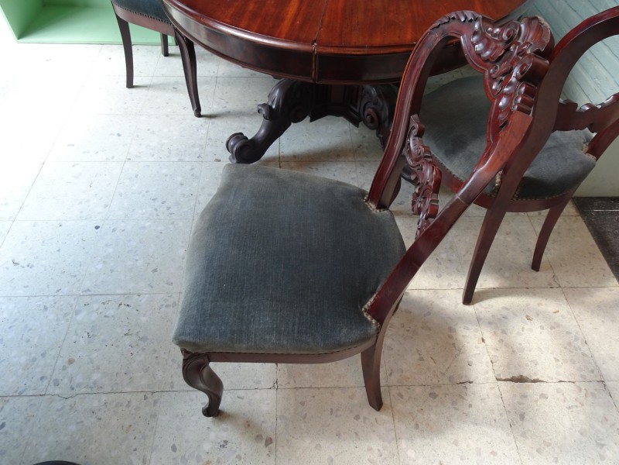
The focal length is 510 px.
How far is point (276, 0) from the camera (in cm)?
111.1
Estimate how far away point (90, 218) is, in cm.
148.6
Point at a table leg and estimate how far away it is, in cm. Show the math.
Location: (316, 107)
Opposite edges: (226, 141), (396, 93)
Size in the image = √((396 − 226)² + (141 − 93)²) = 177 px
Physical size ≈ 55.4 cm
Depth = focal length × physical size / size in the image = 510 × 55.4 / 177 = 159.6 cm
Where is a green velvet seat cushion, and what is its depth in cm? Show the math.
Location: (284, 264)
Opposite edges: (182, 304), (395, 225)
Size in the image = √((395 − 182)² + (304 − 225)²) = 227 px
Physical size ≈ 40.3 cm
Depth = focal length × physical size / size in the image = 510 × 40.3 / 227 = 90.5 cm
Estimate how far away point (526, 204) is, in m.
1.108
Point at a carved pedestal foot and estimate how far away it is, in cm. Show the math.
Location: (274, 120)
Opposite edges: (233, 162), (308, 83)
Size in the image = √((308 − 233)² + (162 − 83)²) = 109 px
Physical size ≈ 33.9 cm
Depth = focal length × physical size / size in the image = 510 × 33.9 / 109 = 158.6 cm
